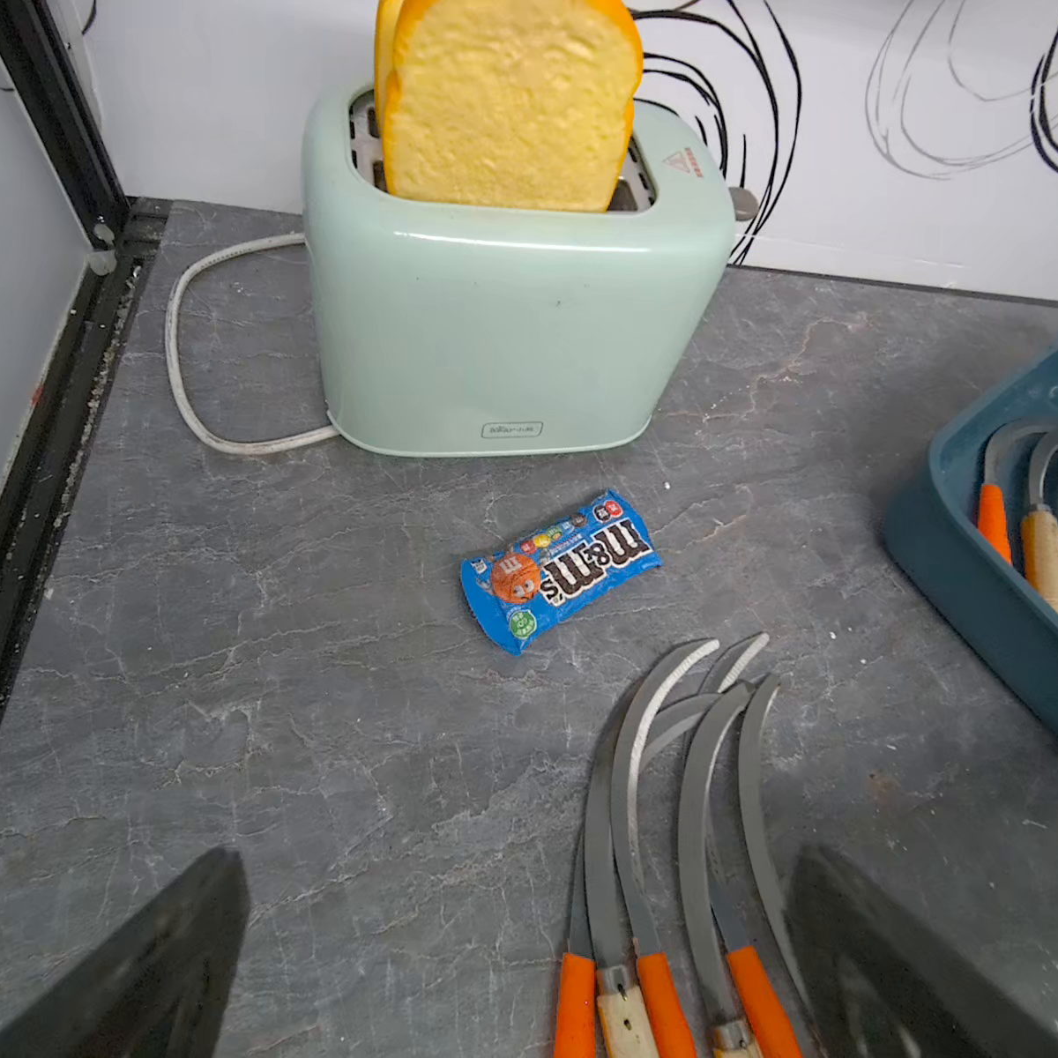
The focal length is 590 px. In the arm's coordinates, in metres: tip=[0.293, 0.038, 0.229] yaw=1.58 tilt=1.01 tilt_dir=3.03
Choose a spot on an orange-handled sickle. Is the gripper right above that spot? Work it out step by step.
Orange-handled sickle: at (770, 1023)
Spot straight below the gripper: (434, 892)
Offset right in the picture ~ 0.158 m
Offset up in the picture ~ -0.050 m
Picture right, in the arm's axes = (cos(yaw), sin(yaw)) = (cos(1.58), sin(1.58)) = (-0.009, 1.000)
Picture up, in the arm's axes = (-sin(yaw), cos(yaw)) = (-1.000, -0.009)
Move = offset right * picture right + offset up * picture up = 0.158 * (-0.009, 1.000) + (-0.050) * (-1.000, -0.009) = (0.049, 0.158) m
Target = tip + move = (0.293, 0.038) + (0.049, 0.158) = (0.342, 0.196) m
Length of the move = sqrt(0.049**2 + 0.158**2) = 0.165 m
Lined up (within 0.02 m)? 0.165 >= 0.02, so no
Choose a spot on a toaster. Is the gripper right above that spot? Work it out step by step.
Toaster: at (505, 328)
Spot straight below the gripper: (434, 892)
Offset right in the picture ~ 0.015 m
Offset up in the picture ~ 0.232 m
Picture right, in the arm's axes = (cos(yaw), sin(yaw)) = (cos(1.58), sin(1.58)) = (-0.009, 1.000)
Picture up, in the arm's axes = (-sin(yaw), cos(yaw)) = (-1.000, -0.009)
Move = offset right * picture right + offset up * picture up = 0.015 * (-0.009, 1.000) + 0.232 * (-1.000, -0.009) = (-0.232, 0.013) m
Target = tip + move = (0.293, 0.038) + (-0.232, 0.013) = (0.061, 0.051) m
Length of the move = sqrt((-0.232)**2 + 0.013**2) = 0.232 m
Lined up (within 0.02 m)? 0.232 >= 0.02, so no
